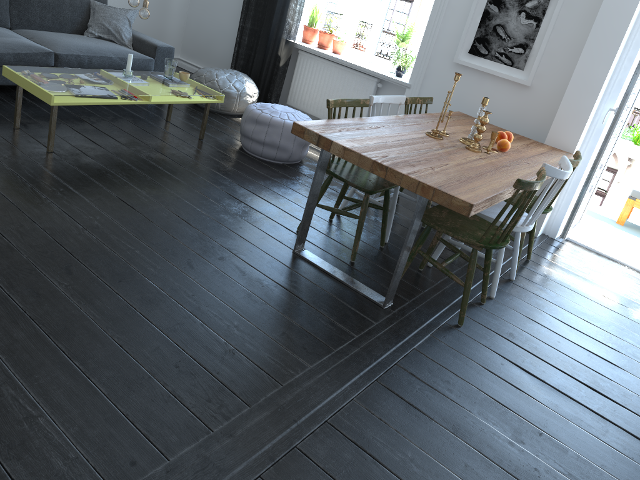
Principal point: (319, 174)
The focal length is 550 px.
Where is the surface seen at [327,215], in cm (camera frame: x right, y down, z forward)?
(5, 27, 367)

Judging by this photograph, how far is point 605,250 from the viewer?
4440 millimetres

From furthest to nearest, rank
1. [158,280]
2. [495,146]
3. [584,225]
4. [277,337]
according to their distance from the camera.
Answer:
1. [584,225]
2. [495,146]
3. [158,280]
4. [277,337]

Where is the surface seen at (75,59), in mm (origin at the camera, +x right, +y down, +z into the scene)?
(-1994, -942, 4496)

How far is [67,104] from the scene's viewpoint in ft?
10.9

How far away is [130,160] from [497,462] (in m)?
2.78

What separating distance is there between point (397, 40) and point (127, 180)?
3.08 m

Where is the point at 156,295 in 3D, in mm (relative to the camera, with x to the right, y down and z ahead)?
(-700, 518, 2356)

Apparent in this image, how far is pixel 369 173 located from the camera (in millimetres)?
3268

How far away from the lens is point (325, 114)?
5665 mm

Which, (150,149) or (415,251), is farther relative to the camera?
(150,149)

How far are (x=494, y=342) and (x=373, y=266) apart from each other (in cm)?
76

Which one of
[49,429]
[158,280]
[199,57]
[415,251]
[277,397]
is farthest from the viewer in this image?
[199,57]

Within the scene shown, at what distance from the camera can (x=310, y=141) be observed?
9.09ft

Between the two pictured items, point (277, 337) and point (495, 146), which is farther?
point (495, 146)

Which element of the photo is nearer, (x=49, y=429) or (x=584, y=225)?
(x=49, y=429)

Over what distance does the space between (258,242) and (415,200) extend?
125 centimetres

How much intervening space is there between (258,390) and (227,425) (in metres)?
0.21

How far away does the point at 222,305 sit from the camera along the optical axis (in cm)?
241

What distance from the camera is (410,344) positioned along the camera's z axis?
2.50m

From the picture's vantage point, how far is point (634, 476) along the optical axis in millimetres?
2082

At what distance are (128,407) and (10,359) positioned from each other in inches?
17.1

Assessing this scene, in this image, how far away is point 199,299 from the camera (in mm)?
2408
